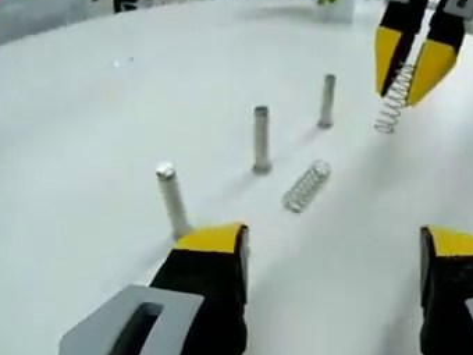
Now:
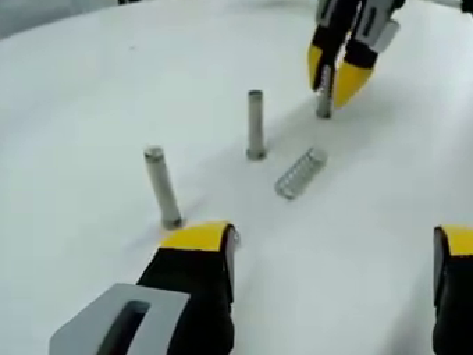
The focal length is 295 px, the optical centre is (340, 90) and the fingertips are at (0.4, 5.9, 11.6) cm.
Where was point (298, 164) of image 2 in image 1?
[303, 178]
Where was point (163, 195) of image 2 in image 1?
[175, 212]
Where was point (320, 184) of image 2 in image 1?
[325, 197]
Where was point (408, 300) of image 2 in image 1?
[400, 304]
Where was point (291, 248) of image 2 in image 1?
[296, 260]
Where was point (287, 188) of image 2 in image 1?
[293, 202]
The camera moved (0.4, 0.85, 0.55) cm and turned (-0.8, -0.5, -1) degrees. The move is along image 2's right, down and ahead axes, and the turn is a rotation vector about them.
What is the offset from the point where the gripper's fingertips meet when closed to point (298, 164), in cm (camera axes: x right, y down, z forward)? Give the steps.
Match in image 1: (303, 178)
Lens distortion: small
Corrected for the turn = (303, 178) rotated by (0.8, 0.5, 1) degrees = (304, 173)
Parallax in y = 173 - 164 = 9 px, too small to triangulate
Depth by eye ~ 22.3 cm
Right of the camera ~ -3.2 cm
Down from the camera ~ 5.8 cm
Offset = (right, down, depth) - fingertips = (-3.2, 5.8, 22.3) - (0.4, 5.9, 11.6) = (-3.6, -0.1, 10.7) cm
Would closing now pinch that exact spot? no
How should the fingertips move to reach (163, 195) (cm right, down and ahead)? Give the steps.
Match in image 1: (175, 212)
Lens distortion: too large to triangulate
Depth by eye ~ 14.1 cm
Right of the camera ~ -10.2 cm
Down from the camera ~ 6.1 cm
Offset = (right, down, depth) - fingertips = (-10.2, 6.1, 14.1) - (0.4, 5.9, 11.6) = (-10.6, 0.2, 2.5) cm
Would closing now pinch that exact spot? no
